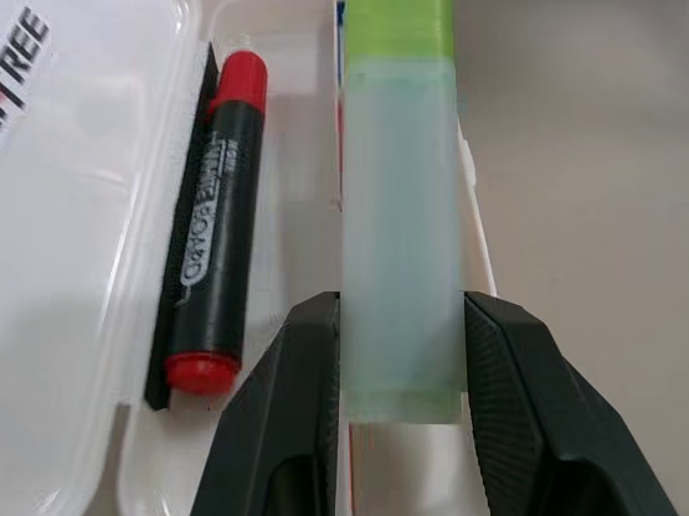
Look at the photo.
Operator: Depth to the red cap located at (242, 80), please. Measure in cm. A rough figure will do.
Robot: 16 centimetres
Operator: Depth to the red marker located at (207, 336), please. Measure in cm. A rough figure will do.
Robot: 11 centimetres
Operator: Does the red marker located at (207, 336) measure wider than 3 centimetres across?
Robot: No
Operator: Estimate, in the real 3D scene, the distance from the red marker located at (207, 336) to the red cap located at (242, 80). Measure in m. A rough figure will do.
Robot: 0.09 metres
